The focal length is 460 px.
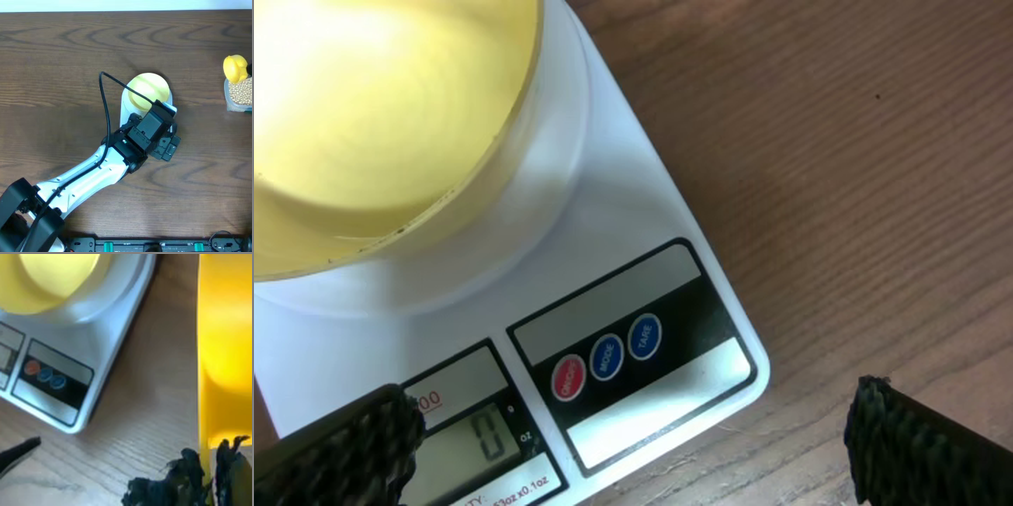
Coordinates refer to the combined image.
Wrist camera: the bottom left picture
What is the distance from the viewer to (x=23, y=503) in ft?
1.468

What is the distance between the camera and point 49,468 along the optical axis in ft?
1.439

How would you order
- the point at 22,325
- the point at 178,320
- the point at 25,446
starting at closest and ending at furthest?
the point at 25,446
the point at 178,320
the point at 22,325

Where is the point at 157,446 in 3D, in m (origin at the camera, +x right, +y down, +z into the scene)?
(0.028, 0.056, 0.403)

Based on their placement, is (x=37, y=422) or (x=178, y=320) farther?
(x=37, y=422)

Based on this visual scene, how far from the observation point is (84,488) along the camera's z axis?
0.427m

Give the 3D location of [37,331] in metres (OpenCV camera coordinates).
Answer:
(-0.075, -0.043, 0.417)

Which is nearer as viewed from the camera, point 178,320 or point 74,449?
point 178,320

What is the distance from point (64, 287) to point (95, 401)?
0.342 feet

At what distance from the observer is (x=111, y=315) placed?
39.3cm

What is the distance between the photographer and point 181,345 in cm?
39.5

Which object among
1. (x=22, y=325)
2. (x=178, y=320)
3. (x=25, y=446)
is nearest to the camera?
(x=25, y=446)

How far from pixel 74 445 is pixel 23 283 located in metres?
0.148

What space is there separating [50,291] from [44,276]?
0.015 metres

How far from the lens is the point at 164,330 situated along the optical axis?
40.1cm

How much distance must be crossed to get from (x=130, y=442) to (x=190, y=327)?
112 millimetres

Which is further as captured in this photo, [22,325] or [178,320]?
[22,325]

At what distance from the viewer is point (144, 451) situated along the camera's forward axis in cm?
40.7

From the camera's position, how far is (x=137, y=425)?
409 mm

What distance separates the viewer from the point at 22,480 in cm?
44.8

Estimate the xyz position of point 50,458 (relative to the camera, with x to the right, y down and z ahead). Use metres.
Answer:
(-0.065, 0.068, 0.438)

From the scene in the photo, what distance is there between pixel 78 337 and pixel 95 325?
18 millimetres
